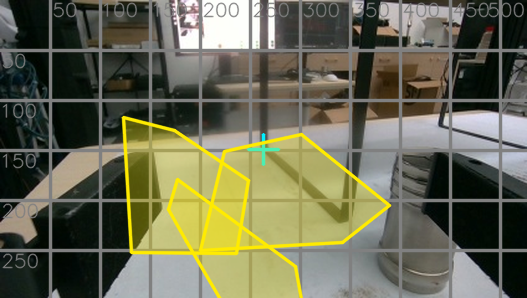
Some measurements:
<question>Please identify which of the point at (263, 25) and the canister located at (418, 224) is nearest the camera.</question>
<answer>The canister located at (418, 224).</answer>
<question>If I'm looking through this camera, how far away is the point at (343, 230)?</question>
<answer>~9 in.</answer>
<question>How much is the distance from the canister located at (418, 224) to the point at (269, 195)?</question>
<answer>~6 in.</answer>
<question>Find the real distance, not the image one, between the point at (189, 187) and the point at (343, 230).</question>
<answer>~6 in.</answer>
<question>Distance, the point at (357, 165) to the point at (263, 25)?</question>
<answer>~9 in.</answer>
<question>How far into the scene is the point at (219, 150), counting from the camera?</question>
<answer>~15 in.</answer>
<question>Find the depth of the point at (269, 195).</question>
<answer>~11 in.</answer>
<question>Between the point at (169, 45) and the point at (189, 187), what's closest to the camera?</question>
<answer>The point at (189, 187).</answer>
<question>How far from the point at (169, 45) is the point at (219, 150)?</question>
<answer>~109 in.</answer>
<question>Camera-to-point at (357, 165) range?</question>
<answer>~8 in.</answer>
